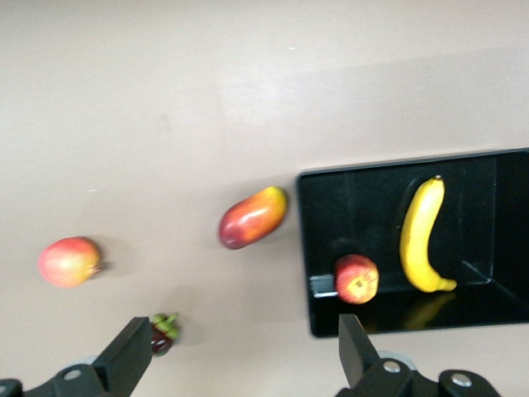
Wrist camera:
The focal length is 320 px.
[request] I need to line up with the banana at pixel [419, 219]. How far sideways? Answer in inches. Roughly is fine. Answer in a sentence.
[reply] The side-to-side move that centers the gripper on the banana at pixel [419, 219] is 9 in right.
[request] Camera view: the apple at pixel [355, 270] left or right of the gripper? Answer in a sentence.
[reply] From the hand's current position, the apple at pixel [355, 270] is to the right.
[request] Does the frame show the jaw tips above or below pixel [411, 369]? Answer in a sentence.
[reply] In the frame, the jaw tips are above pixel [411, 369].
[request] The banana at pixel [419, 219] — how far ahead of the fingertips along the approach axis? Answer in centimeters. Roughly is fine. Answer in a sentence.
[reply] Projected onto the approach axis, the distance from the fingertips to the banana at pixel [419, 219] comes to 31 cm.
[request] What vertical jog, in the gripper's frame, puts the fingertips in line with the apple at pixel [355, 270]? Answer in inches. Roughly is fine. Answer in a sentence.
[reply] The up/down move of the end effector in its own frame that lines it up with the apple at pixel [355, 270] is 3 in down.
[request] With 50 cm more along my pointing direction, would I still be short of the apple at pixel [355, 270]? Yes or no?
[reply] no
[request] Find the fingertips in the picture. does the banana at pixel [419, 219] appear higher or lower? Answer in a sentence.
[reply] The banana at pixel [419, 219] is higher in the picture.
